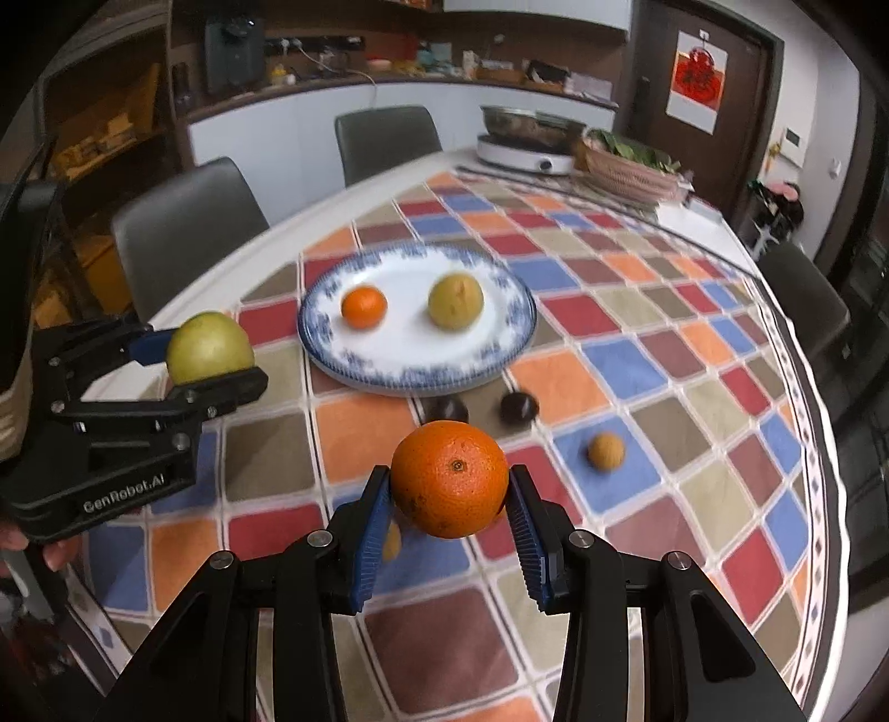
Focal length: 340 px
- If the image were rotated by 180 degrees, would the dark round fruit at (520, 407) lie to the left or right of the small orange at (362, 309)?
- Left.
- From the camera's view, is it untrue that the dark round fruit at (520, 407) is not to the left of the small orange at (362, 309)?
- No.
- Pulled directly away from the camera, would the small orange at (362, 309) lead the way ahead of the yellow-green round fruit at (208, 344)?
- Yes.
